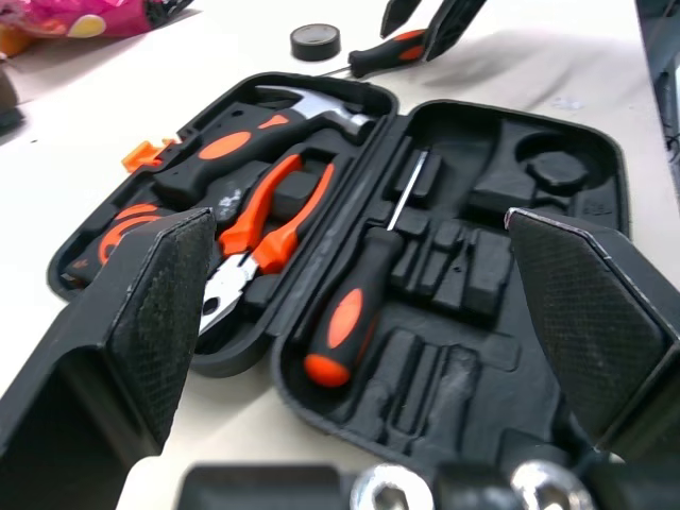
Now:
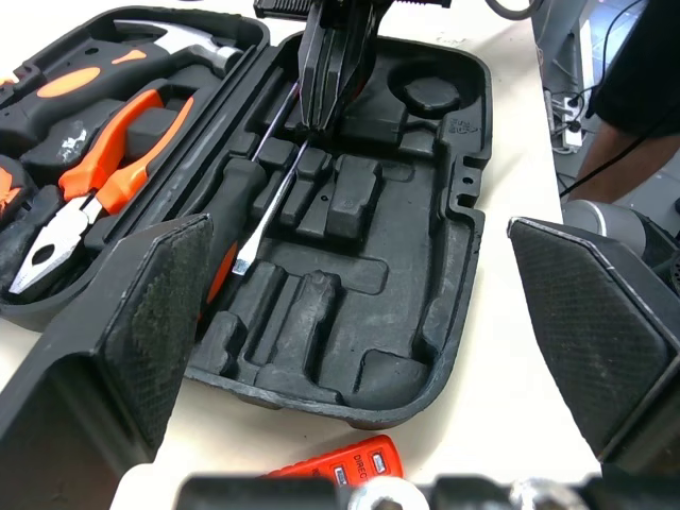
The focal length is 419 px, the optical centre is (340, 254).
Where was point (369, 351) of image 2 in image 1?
[507, 429]
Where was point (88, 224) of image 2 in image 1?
[247, 281]
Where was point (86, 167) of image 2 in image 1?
[243, 226]
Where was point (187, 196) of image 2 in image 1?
[334, 261]
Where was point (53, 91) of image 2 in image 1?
[212, 154]
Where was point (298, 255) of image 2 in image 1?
[432, 324]
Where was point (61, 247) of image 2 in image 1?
[224, 300]
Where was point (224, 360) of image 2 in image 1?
[378, 427]
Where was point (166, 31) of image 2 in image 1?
[302, 96]
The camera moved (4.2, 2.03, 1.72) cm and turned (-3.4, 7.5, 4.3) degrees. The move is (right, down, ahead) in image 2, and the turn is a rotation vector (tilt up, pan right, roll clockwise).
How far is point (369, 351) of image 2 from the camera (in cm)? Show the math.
Same point in image 1: (507, 429)
Lens distortion: small
Without the rotation = (507, 429) rotated by (3.4, -7.5, -4.3) degrees = (454, 384)
Disparity in x = 454 - 369 = 85 px
Pixels from centre = 454 - 340 = 114 px
Depth = (focal length * move right - pixels from centre * move ahead) / disparity = (419 * 4.2 - 114 * 1.72) / 85 = (1759.8 - 196.08) / 85 = 1563.72 / 85 = 18.4 cm
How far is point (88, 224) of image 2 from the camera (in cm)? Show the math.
Same point in image 1: (247, 281)
Lens distortion: small
Without the rotation = (247, 281) rotated by (3.4, -7.5, -4.3) degrees = (189, 266)
Disparity in x = 189 - 88 = 101 px
Pixels from centre = 189 - 340 = -151 px
Depth = (focal length * move right - pixels from centre * move ahead) / disparity = (419 * 4.2 - (-151) * 1.72) / 101 = (1759.8 - (-259.72)) / 101 = 2019.52 / 101 = 20.0 cm
